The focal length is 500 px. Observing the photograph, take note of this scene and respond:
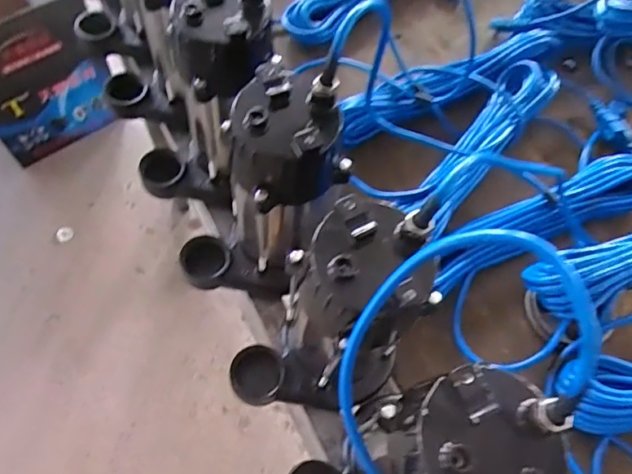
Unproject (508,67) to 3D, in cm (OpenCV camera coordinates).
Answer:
(26.2, -23.1, 68.8)

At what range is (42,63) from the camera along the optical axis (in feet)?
4.471

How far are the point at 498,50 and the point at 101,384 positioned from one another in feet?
3.833

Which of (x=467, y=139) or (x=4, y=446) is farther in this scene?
(x=4, y=446)

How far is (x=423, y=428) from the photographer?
283 millimetres

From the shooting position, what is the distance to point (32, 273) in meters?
1.408

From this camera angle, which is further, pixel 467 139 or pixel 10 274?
pixel 10 274

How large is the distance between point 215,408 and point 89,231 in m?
0.639

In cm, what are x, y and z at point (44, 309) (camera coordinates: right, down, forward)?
(-73.2, 19.7, 130.4)

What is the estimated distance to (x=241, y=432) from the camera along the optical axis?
1.231 m

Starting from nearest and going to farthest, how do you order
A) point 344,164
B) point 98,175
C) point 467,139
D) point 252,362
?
point 344,164, point 252,362, point 467,139, point 98,175

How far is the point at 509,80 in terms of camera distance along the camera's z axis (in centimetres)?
68.4

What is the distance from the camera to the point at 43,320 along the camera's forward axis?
1294 mm

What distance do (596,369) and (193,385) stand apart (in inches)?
39.21

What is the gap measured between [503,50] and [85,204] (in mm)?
1277

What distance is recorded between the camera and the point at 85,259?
138.6 cm

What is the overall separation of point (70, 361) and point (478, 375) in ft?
4.126

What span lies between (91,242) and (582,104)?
4.136 feet

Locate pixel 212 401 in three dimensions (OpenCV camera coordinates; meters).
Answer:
(-0.264, 0.422, 1.258)

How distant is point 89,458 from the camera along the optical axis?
3.860 feet

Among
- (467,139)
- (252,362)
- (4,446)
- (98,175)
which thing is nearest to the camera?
(252,362)

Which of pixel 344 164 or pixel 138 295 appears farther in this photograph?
pixel 138 295

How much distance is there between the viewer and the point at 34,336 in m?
1.280
